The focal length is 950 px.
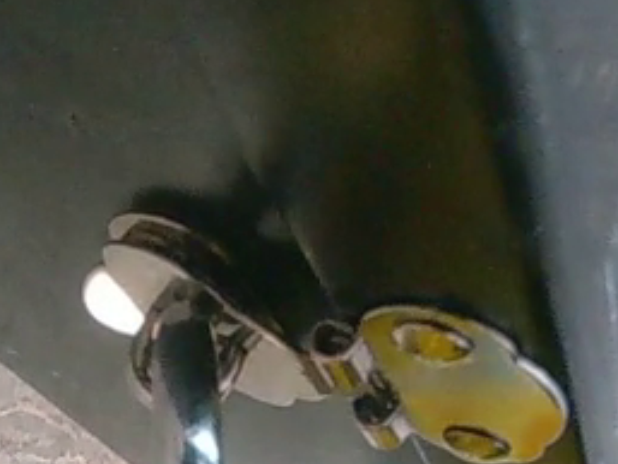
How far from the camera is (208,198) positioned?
75mm

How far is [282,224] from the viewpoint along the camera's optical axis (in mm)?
74

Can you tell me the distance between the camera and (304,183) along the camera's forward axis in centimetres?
6.9

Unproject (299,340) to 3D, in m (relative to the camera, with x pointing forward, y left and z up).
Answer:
(0.088, 0.001, -0.010)

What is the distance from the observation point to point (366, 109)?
6.0 centimetres

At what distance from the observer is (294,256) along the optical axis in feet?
0.255

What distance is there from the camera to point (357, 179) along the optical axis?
0.218ft

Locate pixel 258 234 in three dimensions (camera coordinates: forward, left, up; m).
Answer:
(0.077, 0.004, 0.000)

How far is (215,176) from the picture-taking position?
7.2 centimetres

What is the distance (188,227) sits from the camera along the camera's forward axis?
0.260ft

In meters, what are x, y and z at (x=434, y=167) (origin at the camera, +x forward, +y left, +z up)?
(0.063, -0.008, 0.004)

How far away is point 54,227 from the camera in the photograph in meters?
0.089
